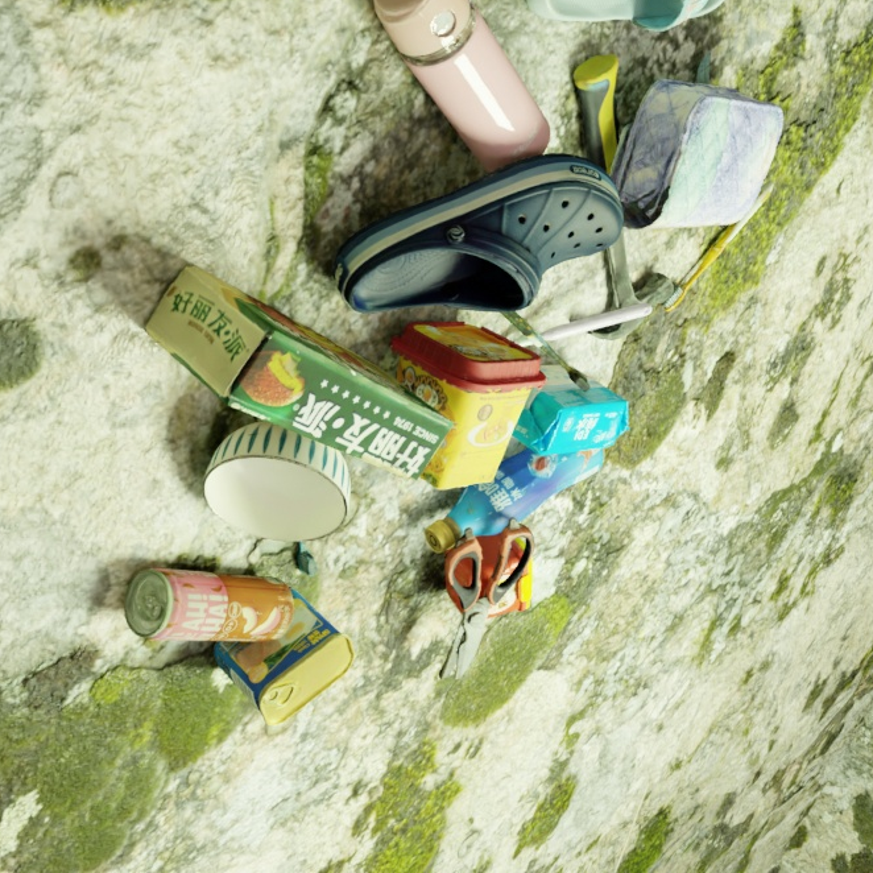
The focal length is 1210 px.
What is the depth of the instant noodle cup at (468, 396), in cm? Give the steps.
Opposite edges: (459, 321), (459, 487)
True size ≈ 14.7 cm
Size in pixels = 487 - 321 = 166 px
Depth = focal length × true size / size in pixels = 1210 × 14.7 / 166 = 107.2 cm
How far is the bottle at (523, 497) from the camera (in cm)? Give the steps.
Opposite edges: (439, 552), (595, 449)
True size ≈ 19.4 cm
Size in pixels = √((595 - 439)² + (552 - 449)²) = 187 px
Depth = focal length × true size / size in pixels = 1210 × 19.4 / 187 = 125.5 cm
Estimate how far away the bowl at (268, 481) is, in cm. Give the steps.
Opposite edges: (204, 481), (351, 481)
True size ≈ 11.9 cm
Size in pixels = 351 - 204 = 147 px
Depth = focal length × true size / size in pixels = 1210 × 11.9 / 147 = 98.0 cm
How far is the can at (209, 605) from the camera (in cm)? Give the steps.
Opposite edges: (124, 603), (294, 610)
True size ≈ 14.4 cm
Size in pixels = √((294 - 124)² + (610 - 603)²) = 170 px
Depth = focal length × true size / size in pixels = 1210 × 14.4 / 170 = 102.5 cm
